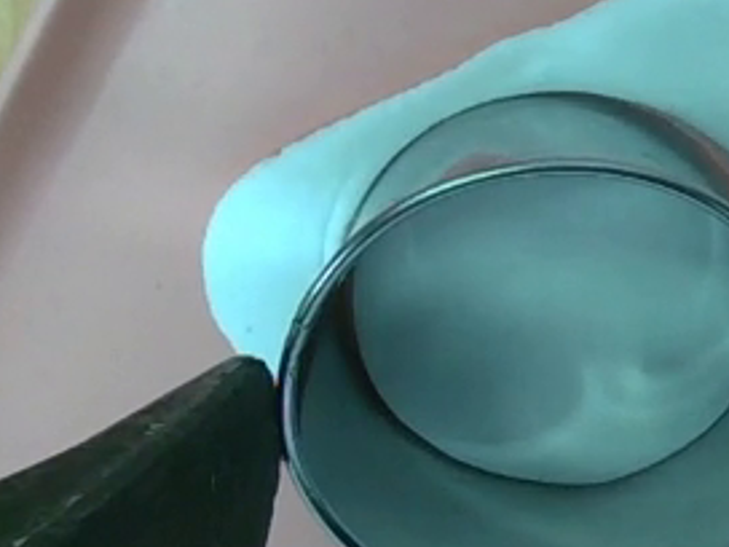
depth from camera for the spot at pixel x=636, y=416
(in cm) 17.6
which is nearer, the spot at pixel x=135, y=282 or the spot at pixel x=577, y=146 spot at pixel x=577, y=146
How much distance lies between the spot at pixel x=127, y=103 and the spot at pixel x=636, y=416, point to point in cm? 9.0
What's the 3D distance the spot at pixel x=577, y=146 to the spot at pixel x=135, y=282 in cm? 7.5
